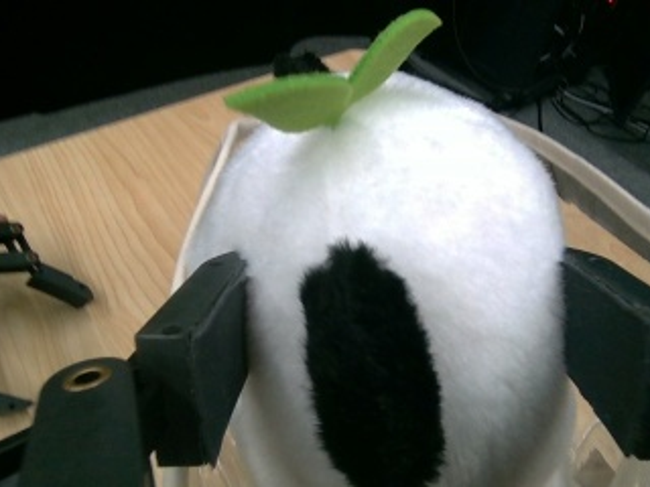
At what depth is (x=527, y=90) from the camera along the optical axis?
5.285 feet

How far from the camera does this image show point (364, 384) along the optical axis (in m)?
0.078

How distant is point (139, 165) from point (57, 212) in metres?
0.081

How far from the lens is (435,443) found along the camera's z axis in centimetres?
7.8

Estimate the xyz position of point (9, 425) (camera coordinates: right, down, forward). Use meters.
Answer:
(-0.198, 0.115, 0.296)

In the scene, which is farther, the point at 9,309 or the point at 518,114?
the point at 518,114

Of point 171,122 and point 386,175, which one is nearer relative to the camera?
point 386,175

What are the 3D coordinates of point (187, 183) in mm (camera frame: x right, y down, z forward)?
(-129, -57, 432)

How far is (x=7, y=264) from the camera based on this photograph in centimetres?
30.6

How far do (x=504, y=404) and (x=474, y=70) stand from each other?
5.881ft

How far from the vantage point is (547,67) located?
163.9cm

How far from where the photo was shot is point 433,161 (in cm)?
8.7

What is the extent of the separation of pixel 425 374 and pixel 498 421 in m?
0.017

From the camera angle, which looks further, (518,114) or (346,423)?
(518,114)

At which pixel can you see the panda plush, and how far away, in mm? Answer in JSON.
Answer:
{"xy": [382, 264], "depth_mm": 80}

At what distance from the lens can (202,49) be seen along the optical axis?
1.415 m

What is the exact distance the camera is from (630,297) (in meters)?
0.069

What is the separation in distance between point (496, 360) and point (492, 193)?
1.26 inches
